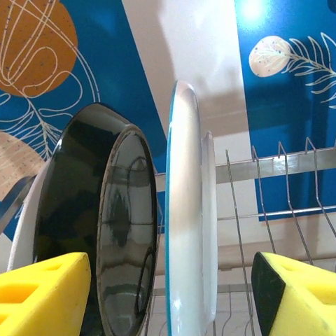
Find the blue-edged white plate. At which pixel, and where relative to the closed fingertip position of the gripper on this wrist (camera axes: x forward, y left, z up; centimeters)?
(183,211), offset (2.0, -0.5, 1.6)

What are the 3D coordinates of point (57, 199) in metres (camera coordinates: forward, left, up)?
(0.135, 0.055, -0.015)

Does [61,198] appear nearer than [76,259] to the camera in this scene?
No

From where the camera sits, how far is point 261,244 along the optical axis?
1.868 feet

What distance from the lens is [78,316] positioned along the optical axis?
3.34 inches

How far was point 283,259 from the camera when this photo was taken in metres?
0.083

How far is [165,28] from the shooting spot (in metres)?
0.329

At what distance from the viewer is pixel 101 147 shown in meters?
0.161

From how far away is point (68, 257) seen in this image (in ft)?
0.276

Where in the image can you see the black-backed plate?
(120, 230)

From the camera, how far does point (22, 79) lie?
380 mm

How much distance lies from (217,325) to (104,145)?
45.2 cm

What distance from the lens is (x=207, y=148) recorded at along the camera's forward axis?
0.151 m

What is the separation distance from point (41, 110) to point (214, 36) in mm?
267

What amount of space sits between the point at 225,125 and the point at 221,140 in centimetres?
2.6

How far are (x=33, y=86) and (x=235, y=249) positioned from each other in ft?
1.579

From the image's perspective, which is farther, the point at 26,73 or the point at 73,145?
the point at 26,73

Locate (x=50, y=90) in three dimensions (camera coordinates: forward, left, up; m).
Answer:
(0.388, 0.166, 0.110)

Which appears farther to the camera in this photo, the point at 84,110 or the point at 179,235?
the point at 84,110
